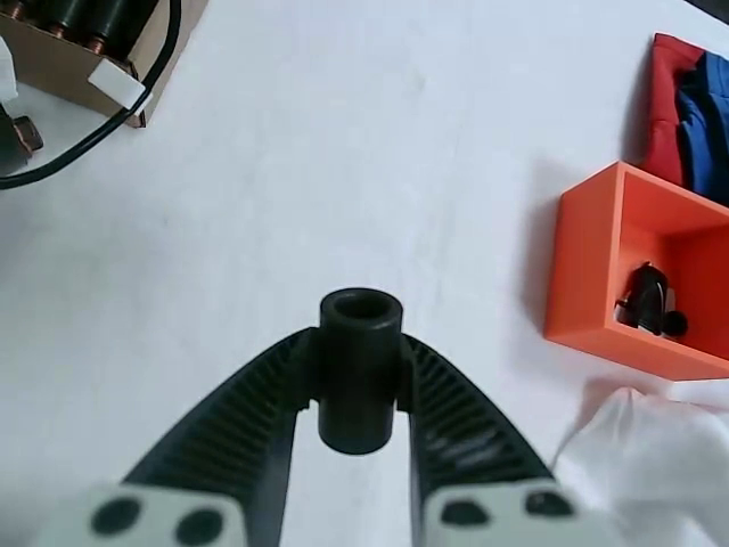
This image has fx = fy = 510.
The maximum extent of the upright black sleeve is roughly 42 millimeters.
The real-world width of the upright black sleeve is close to 21 millimeters.
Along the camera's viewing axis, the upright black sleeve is 122 millimeters out.
